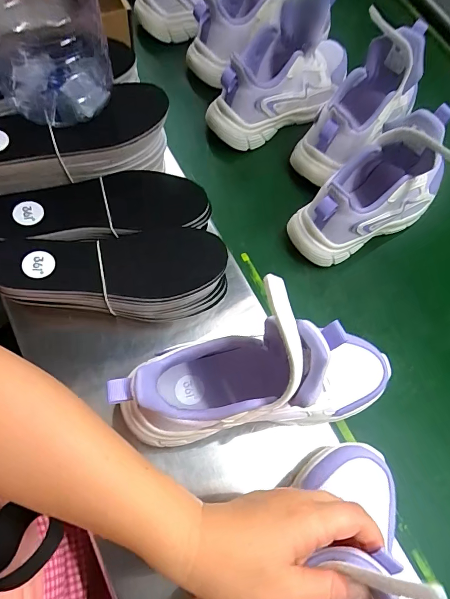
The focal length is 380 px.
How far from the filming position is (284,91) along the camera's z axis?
48.2 centimetres

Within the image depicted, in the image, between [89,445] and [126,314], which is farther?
[126,314]

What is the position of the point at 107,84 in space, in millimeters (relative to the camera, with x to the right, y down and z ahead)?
(-116, -211, 384)

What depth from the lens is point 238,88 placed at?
1.485ft

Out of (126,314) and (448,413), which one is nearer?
(126,314)

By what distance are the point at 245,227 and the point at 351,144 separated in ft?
0.535

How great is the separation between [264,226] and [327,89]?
22.1 centimetres

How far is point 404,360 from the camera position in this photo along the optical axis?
1.442 ft

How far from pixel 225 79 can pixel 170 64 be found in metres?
0.156

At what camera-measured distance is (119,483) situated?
0.212m

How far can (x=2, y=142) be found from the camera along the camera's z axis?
352 millimetres

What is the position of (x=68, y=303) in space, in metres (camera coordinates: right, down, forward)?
(-0.147, 0.004, 0.360)

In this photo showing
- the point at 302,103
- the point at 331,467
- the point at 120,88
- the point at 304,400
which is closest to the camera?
the point at 304,400

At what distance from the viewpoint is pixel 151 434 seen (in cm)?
31.6

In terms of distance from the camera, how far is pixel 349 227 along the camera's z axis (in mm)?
419

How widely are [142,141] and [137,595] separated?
1.526 ft

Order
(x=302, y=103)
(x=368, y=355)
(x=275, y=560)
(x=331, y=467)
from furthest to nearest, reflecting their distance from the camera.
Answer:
(x=302, y=103)
(x=368, y=355)
(x=331, y=467)
(x=275, y=560)

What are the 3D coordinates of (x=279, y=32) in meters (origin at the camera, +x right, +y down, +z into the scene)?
(0.068, -0.330, 0.482)

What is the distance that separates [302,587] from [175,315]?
0.247m

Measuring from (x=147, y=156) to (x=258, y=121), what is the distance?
6.66 inches

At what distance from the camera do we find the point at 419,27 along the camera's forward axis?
0.441 meters

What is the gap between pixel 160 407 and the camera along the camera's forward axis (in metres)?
0.271

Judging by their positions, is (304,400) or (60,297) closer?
(304,400)
